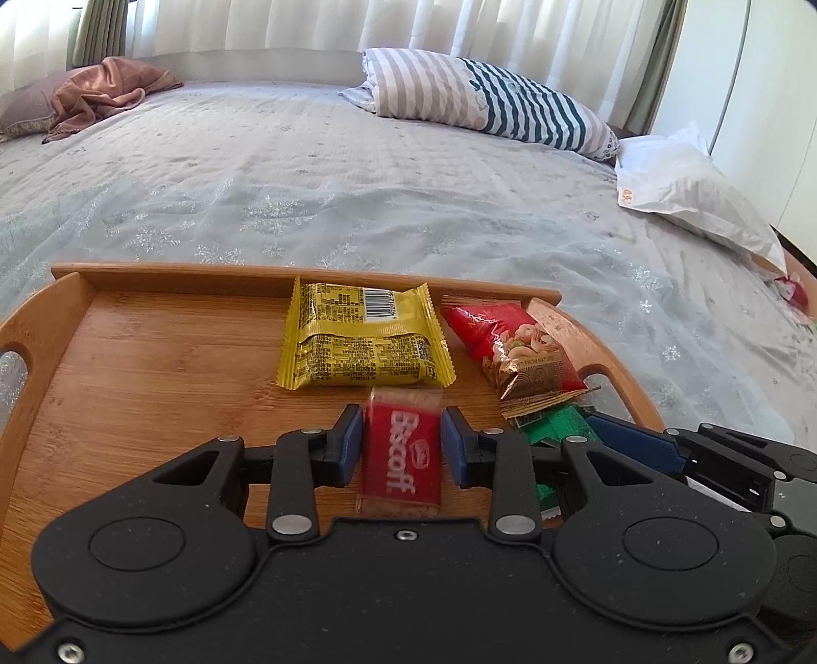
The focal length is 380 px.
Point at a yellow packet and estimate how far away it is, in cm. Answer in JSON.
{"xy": [344, 335], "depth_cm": 19.5}
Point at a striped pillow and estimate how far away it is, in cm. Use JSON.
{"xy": [409, 84], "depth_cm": 85.1}
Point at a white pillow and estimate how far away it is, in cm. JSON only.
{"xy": [670, 178], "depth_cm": 69.3}
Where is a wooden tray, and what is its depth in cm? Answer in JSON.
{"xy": [146, 362], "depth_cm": 16.6}
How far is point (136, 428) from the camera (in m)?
0.138
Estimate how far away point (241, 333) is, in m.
0.198
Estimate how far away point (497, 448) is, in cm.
9.3
